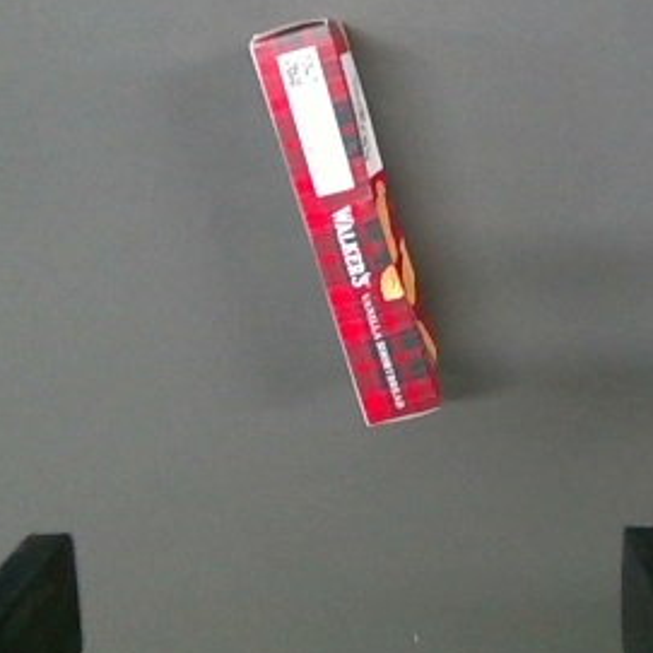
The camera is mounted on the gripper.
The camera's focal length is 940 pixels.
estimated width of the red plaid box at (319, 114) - 1.7 in
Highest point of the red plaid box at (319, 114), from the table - 3.9 in
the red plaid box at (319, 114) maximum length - 8.4 in
